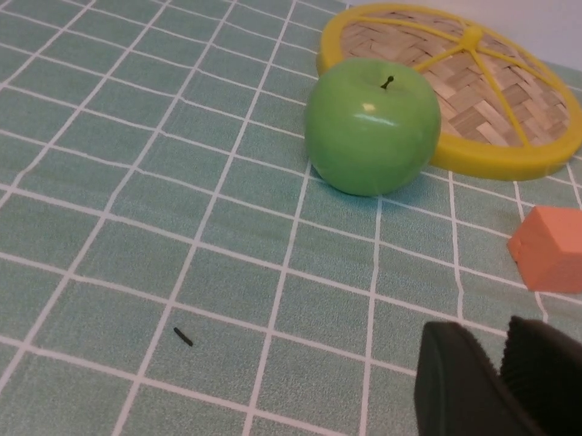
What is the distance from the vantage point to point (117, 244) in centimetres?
26.9

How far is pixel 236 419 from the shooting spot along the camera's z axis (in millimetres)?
223

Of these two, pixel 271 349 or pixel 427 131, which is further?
pixel 427 131

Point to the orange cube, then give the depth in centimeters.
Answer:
(561,248), 29.6 centimeters

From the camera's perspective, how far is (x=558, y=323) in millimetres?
305

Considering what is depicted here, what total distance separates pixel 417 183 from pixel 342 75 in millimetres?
96

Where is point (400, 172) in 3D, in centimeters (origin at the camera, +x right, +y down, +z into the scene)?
(6.1, -2.6, 30.9)

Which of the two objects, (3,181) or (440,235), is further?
(440,235)

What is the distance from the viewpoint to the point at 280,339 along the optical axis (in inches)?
9.99

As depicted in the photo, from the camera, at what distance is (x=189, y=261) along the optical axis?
0.893 feet

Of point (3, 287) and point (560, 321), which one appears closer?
point (3, 287)

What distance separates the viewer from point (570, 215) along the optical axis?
0.317m

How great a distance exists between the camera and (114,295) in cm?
24.8

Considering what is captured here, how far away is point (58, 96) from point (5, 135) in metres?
0.048

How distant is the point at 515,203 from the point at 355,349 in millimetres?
179

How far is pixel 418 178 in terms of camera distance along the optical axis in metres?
0.365

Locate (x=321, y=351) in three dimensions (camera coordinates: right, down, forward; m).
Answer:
(0.014, 0.062, 0.255)

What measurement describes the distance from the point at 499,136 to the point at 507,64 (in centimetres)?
8.2
